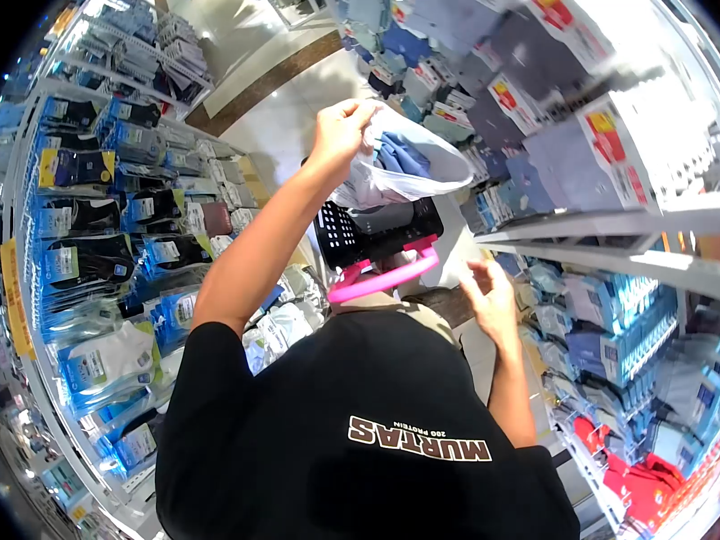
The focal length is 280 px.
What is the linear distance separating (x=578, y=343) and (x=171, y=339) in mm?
931

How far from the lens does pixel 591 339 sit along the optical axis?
1.440 ft

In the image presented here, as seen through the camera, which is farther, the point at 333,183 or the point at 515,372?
the point at 515,372

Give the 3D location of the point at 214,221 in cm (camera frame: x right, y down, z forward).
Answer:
(-50.6, -17.5, 85.4)

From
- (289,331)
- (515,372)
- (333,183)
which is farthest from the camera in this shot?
(289,331)

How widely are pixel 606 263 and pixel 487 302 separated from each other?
33.5 centimetres

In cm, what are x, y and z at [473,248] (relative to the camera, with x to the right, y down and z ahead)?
(63.1, -12.5, 144.8)

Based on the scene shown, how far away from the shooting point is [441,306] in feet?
4.477

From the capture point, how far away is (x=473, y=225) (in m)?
1.043

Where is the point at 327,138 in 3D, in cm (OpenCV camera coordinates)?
(-3.9, -15.4, 29.5)

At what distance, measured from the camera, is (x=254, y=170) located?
1.639 metres

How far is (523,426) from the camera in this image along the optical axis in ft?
1.105

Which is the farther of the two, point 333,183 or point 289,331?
point 289,331

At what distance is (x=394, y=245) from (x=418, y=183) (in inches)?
43.43

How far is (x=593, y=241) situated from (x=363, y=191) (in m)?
0.623

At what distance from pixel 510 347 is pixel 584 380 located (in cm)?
48.8

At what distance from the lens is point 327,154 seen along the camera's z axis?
11.48 inches

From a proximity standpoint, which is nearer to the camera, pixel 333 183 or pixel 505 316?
pixel 333 183

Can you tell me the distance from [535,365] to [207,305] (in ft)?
5.835

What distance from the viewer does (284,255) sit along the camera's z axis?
0.325 metres

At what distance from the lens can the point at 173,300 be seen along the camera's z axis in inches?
20.14

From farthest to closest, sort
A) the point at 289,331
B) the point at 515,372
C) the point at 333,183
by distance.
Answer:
1. the point at 289,331
2. the point at 515,372
3. the point at 333,183

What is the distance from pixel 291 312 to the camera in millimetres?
893
